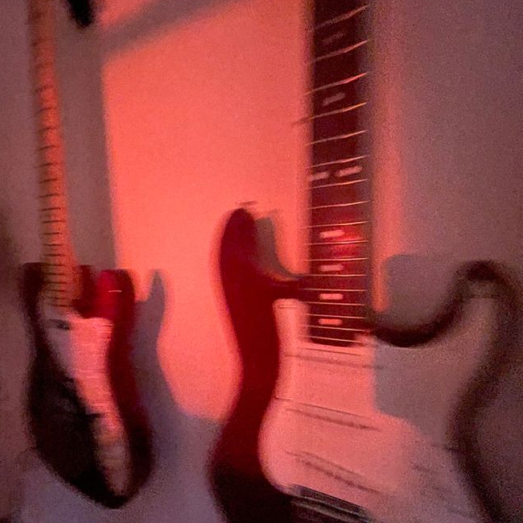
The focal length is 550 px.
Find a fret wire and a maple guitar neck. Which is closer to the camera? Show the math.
Fret wire: pixel (337, 83), depth ≈ 45.4 cm
Maple guitar neck: pixel (48, 147), depth ≈ 62.1 cm
Compare the depths: 45.4 < 62.1
Closer to the camera: fret wire
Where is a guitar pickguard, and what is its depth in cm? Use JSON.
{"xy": [382, 443], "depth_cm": 45.6}
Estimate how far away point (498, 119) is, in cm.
44.0
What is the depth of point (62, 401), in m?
0.680
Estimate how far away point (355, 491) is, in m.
0.473
